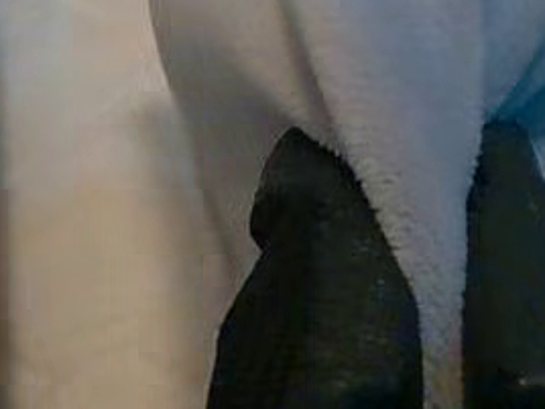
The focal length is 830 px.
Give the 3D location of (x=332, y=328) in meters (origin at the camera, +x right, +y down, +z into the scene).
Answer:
(0.005, 0.009, 0.063)

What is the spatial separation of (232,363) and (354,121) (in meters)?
0.023

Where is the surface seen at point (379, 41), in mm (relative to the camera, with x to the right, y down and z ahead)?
(10, -15, 76)

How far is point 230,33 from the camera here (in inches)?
3.78

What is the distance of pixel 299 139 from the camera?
78 millimetres

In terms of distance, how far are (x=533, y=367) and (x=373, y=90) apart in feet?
0.090

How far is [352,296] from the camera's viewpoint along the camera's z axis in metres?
0.064

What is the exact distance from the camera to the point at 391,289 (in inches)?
2.54

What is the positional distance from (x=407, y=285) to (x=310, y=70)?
0.024 m

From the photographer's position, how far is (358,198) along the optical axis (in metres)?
0.069

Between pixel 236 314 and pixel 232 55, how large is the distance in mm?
39

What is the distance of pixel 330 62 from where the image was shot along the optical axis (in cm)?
7.5

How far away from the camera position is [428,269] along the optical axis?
0.068 metres

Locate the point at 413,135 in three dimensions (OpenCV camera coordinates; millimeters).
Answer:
(13, -6, 73)

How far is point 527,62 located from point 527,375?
0.132 feet

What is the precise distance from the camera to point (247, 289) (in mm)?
68

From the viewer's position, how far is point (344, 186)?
7.0cm
